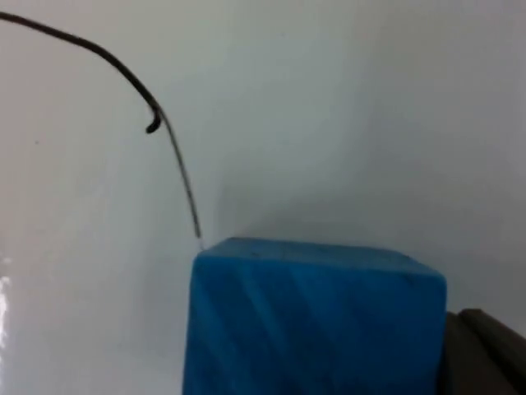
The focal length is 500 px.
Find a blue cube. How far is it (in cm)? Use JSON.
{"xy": [316, 317], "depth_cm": 9.8}
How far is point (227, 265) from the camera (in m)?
0.101
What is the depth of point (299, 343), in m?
0.098
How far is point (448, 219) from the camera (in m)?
0.148
